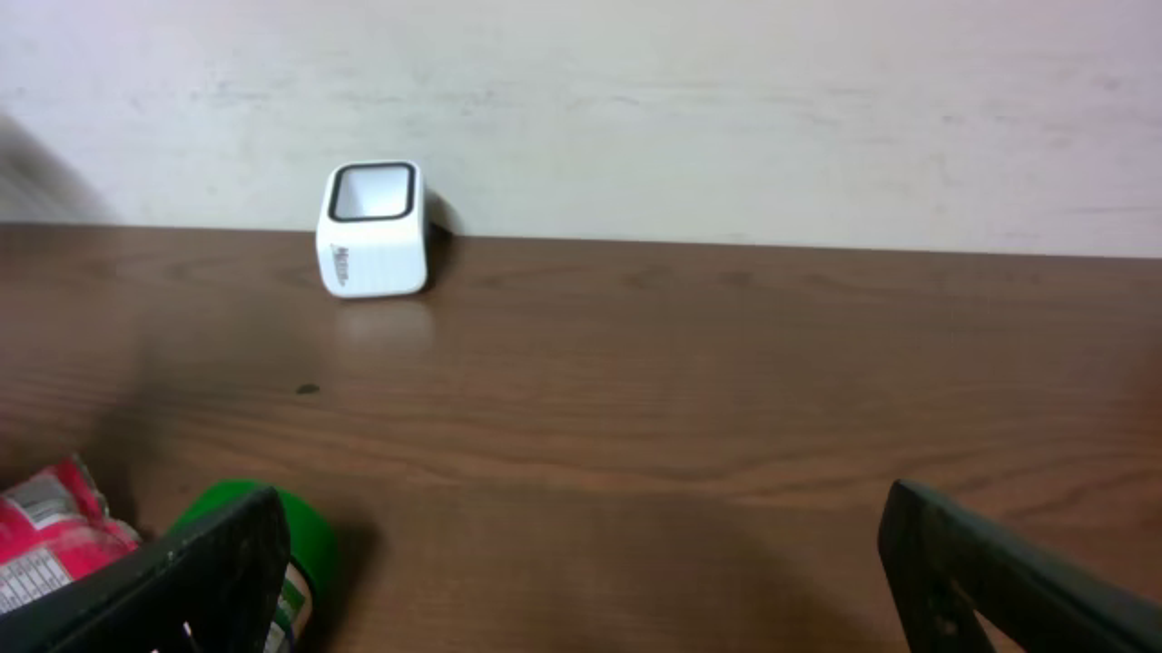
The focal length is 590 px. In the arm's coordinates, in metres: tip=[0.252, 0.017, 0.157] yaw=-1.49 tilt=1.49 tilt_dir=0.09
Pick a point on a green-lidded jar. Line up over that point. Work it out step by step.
Green-lidded jar: at (313, 565)
Going straight down, the gripper lands: below the picture
Gap right in the picture ~ -0.114 m
Gap up in the picture ~ 0.095 m
Picture right, in the arm's axes = (cos(yaw), sin(yaw)) = (cos(-1.49), sin(-1.49)) = (0.081, -0.997)
Picture up, in the arm's axes = (-sin(yaw), cos(yaw)) = (0.997, 0.081)
Move = gap right * picture right + gap up * picture up = -0.114 * (0.081, -0.997) + 0.095 * (0.997, 0.081) = (0.085, 0.121) m
Target = tip + move = (0.252, 0.017) + (0.085, 0.121) = (0.337, 0.138) m
Length of the move = sqrt(0.085**2 + 0.121**2) = 0.148 m
Lined up to begin with (within 0.02 m)? 0.148 >= 0.02, so no
